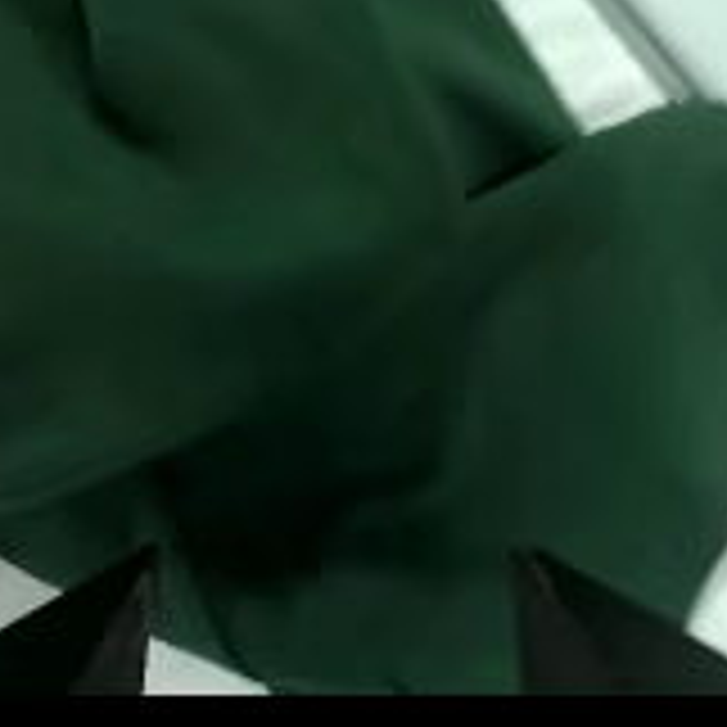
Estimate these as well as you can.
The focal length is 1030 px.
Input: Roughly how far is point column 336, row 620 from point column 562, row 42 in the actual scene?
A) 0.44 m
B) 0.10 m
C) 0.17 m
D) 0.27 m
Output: C)
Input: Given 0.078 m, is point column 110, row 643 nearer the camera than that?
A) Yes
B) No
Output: B)
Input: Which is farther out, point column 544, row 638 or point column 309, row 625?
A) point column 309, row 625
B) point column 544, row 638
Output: A)
